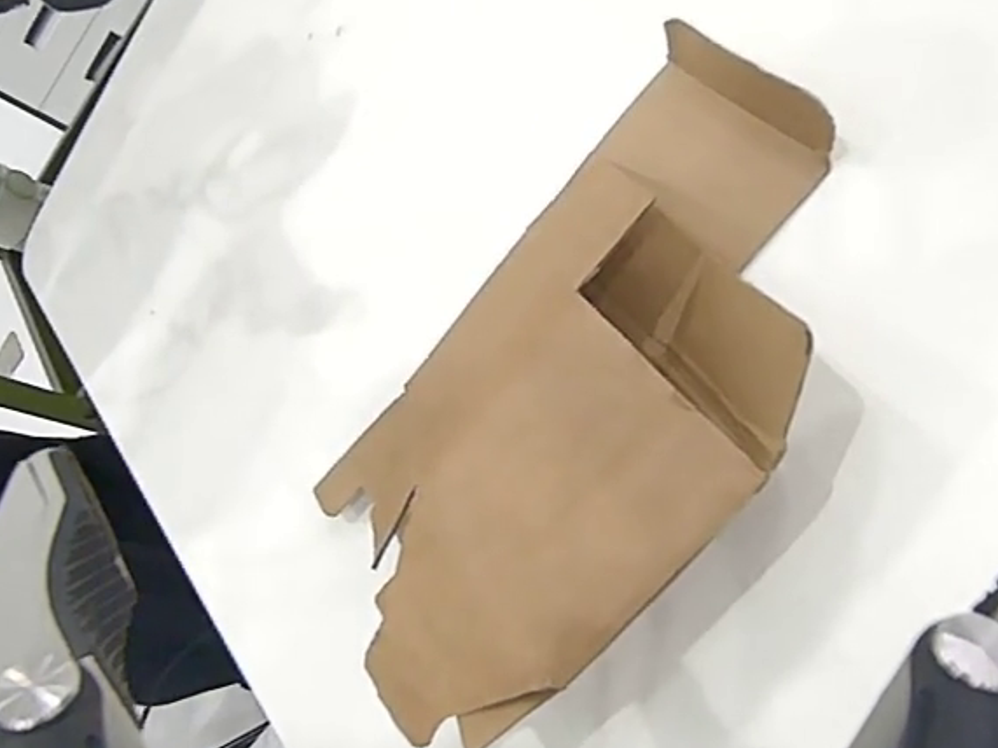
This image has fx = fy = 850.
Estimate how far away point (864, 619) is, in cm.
22.6
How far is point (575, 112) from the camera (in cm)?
32.8
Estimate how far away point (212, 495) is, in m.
0.41
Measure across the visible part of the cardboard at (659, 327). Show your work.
Actual size ≈ 22.7 cm
Edges: (381, 694), (824, 110)
Size in pixels = √((824 - 381)² + (694 - 110)²) = 733 px
